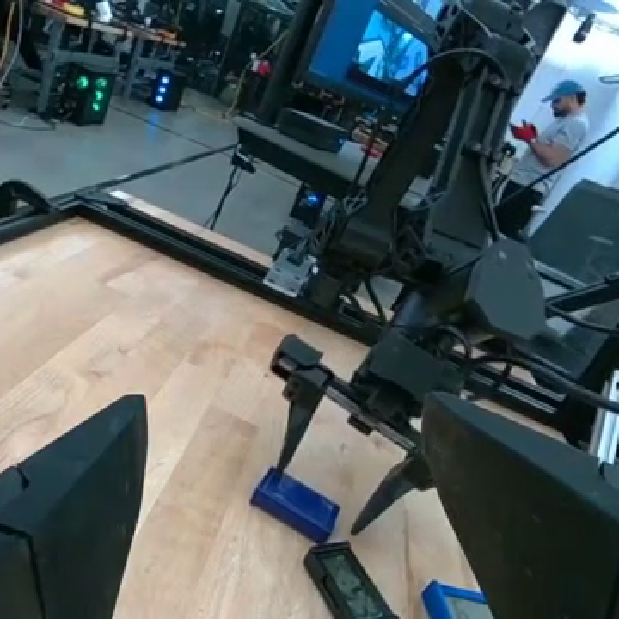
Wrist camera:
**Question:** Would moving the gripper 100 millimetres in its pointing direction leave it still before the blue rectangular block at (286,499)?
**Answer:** yes

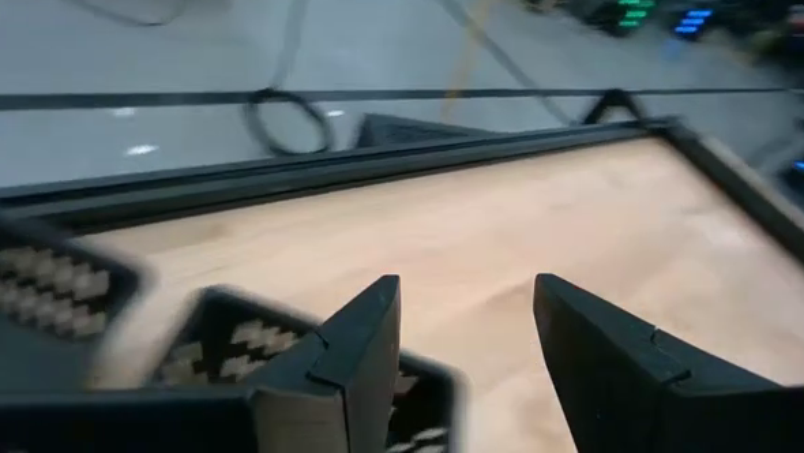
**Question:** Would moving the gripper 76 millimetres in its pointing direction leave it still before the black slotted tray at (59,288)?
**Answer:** no

